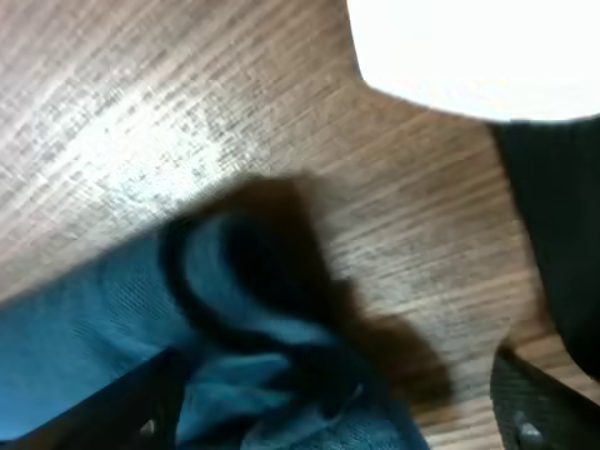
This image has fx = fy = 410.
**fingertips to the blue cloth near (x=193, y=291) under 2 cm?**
No.

